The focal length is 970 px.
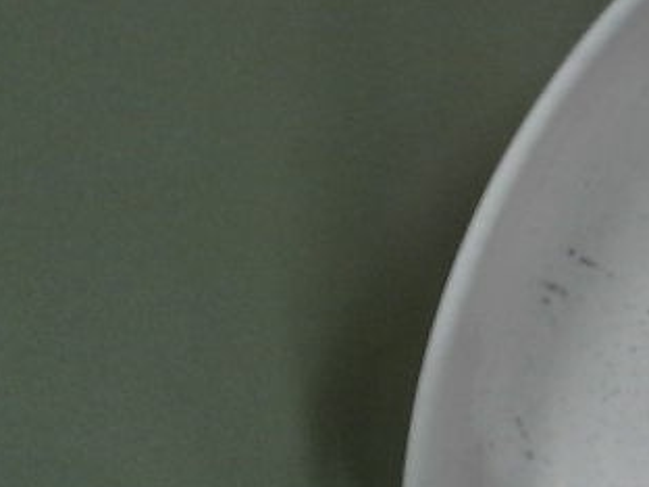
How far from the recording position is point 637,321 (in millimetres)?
156

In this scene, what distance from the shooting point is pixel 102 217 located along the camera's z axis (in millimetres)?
161

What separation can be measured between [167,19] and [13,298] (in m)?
0.051

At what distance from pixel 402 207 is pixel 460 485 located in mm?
46

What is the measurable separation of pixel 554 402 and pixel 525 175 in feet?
0.128

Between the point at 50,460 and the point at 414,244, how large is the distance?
6.8 centimetres

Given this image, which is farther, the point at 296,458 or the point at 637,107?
the point at 296,458

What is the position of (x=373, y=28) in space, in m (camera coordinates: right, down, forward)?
(0.008, -0.036, 0.159)

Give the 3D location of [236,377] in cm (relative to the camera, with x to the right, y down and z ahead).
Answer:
(-1.4, 2.2, 16.5)

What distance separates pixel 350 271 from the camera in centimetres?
16.3

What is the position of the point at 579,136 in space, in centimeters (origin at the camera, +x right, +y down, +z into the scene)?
(3.9, -1.6, 14.3)

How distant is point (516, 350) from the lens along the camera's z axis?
0.150 m

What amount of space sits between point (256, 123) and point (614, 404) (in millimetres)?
75

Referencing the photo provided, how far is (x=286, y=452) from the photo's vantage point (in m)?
0.166

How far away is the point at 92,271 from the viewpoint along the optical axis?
162mm

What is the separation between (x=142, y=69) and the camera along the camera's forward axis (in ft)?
0.521

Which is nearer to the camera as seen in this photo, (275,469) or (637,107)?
(637,107)

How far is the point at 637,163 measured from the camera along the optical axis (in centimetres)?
14.9

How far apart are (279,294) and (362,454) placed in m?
0.031

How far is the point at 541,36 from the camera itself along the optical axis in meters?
0.160
